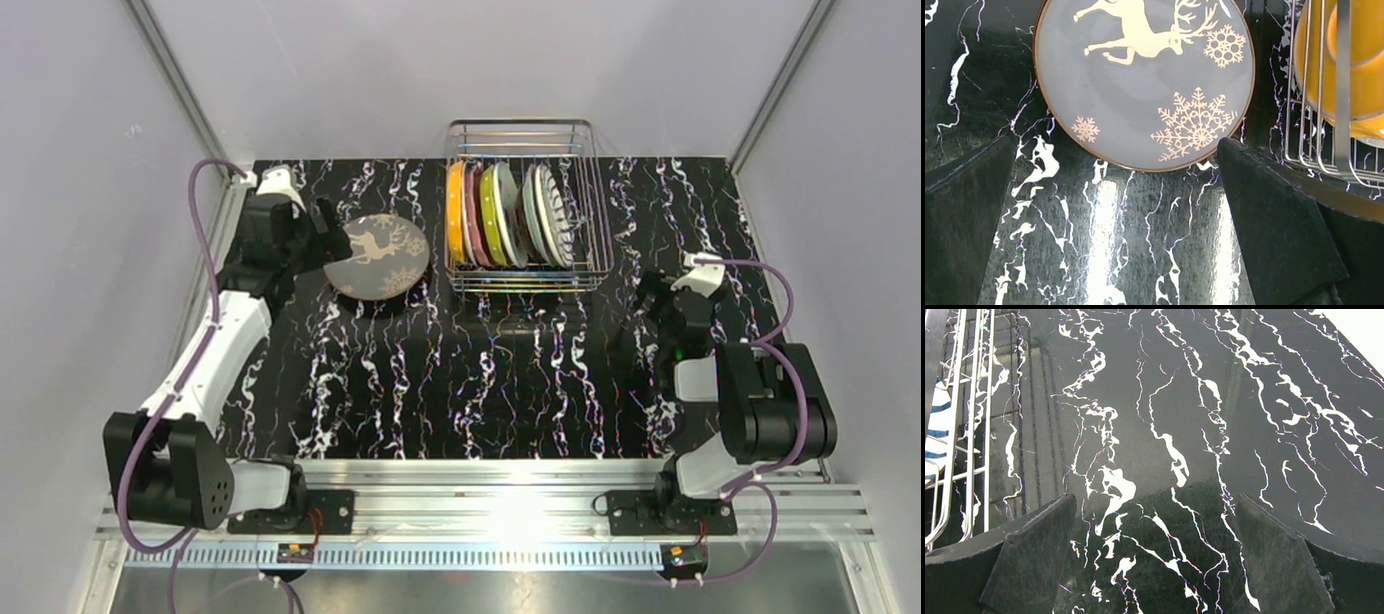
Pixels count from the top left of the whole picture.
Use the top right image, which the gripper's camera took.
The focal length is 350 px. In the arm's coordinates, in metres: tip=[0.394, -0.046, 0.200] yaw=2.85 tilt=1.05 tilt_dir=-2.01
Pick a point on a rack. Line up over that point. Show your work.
Rack: pixel (1344, 28)
Where the gripper would land: (1070, 155)
Offset right in the image ≈ 0.212 m
Offset up in the image ≈ 0.104 m
Image right, in the arm's axes = (cos(yaw), sin(yaw)) = (cos(2.85), sin(2.85)) = (-0.958, 0.287)
Image up, in the arm's axes = (-sin(yaw), cos(yaw)) = (-0.287, -0.958)
Move = offset right * image right + offset up * image up = 0.212 * (-0.958, 0.287) + 0.104 * (-0.287, -0.958) = (-0.233, -0.039) m
Goal = tip + move = (0.394, -0.046) + (-0.233, -0.039) = (0.161, -0.085) m
Length of the move = sqrt((-0.233)^2 + (-0.039)^2) = 0.236 m
Already lined up (within 0.02 m)? 0.236 >= 0.02, so no
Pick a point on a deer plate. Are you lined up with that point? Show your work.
Deer plate: pixel (1144, 60)
Where the gripper would land: (1070, 155)
Offset right in the image ≈ 0.067 m
Offset up in the image ≈ 0.091 m
Image right, in the arm's axes = (cos(yaw), sin(yaw)) = (cos(2.85), sin(2.85)) = (-0.958, 0.287)
Image up, in the arm's axes = (-sin(yaw), cos(yaw)) = (-0.287, -0.958)
Move = offset right * image right + offset up * image up = 0.067 * (-0.958, 0.287) + 0.091 * (-0.287, -0.958) = (-0.090, -0.068) m
Goal = tip + move = (0.394, -0.046) + (-0.090, -0.068) = (0.304, -0.114) m
Length of the move = sqrt((-0.090)^2 + (-0.068)^2) = 0.113 m
Lined up (within 0.02 m)? 0.113 >= 0.02, so no
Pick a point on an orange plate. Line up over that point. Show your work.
Orange plate: pixel (1373, 27)
Where the gripper would land: (1070, 155)
Offset right in the image ≈ 0.223 m
Offset up in the image ≈ 0.100 m
Image right, in the arm's axes = (cos(yaw), sin(yaw)) = (cos(2.85), sin(2.85)) = (-0.958, 0.287)
Image up, in the arm's axes = (-sin(yaw), cos(yaw)) = (-0.287, -0.958)
Move = offset right * image right + offset up * image up = 0.223 * (-0.958, 0.287) + 0.100 * (-0.287, -0.958) = (-0.242, -0.032) m
Goal = tip + move = (0.394, -0.046) + (-0.242, -0.032) = (0.152, -0.078) m
Length of the move = sqrt((-0.242)^2 + (-0.032)^2) = 0.244 m
Already lined up (within 0.02 m)? 0.244 >= 0.02, so no
